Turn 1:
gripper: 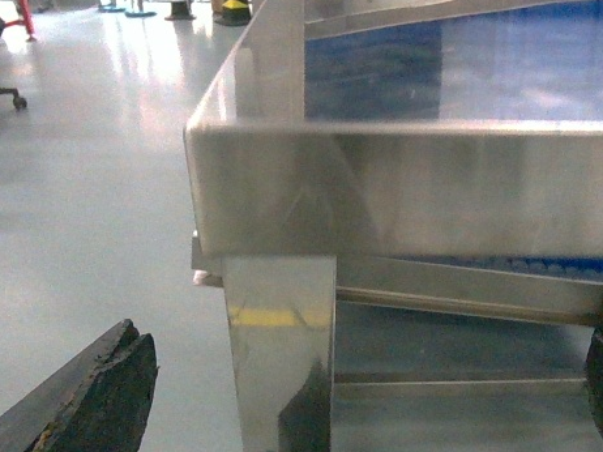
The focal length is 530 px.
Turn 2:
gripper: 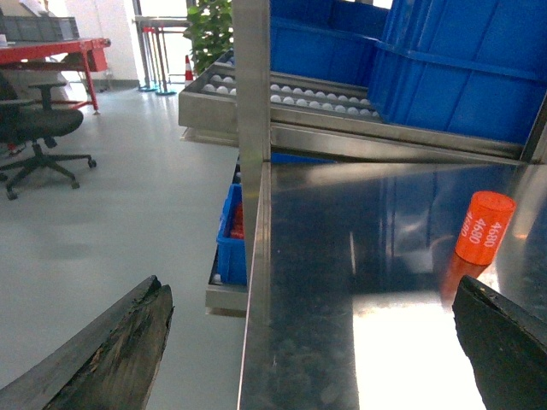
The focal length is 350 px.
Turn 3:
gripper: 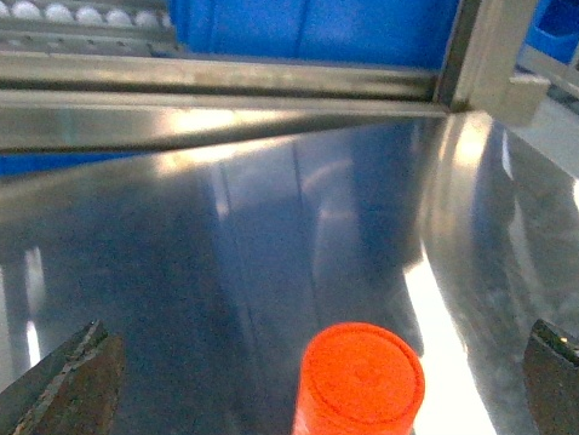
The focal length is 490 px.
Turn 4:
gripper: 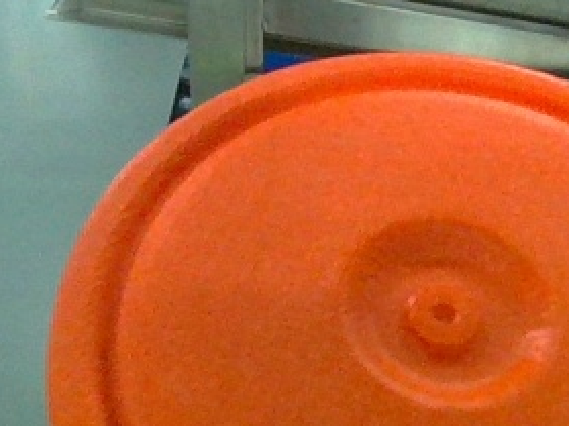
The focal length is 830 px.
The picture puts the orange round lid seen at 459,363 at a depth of 2.7 inches.
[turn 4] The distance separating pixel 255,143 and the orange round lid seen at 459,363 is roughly 1.0 inches.
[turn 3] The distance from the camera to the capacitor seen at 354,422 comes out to 6.8 inches.
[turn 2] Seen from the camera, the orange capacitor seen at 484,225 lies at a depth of 16.3 inches.
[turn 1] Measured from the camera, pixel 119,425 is 3.4 inches away.
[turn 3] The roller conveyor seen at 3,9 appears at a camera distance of 24.5 inches.
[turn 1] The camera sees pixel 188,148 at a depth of 6.4 inches.
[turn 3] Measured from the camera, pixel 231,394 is 10.7 inches away.
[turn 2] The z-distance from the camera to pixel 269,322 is 13.6 inches.
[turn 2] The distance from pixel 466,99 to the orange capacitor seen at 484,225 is 19.1 inches.
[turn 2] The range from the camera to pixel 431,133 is 30.2 inches.
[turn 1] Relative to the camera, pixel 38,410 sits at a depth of 2.9 inches.
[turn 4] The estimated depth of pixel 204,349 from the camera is 2.6 inches.
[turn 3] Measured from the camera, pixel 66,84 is 18.3 inches away.
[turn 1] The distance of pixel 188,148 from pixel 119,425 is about 3.7 inches.
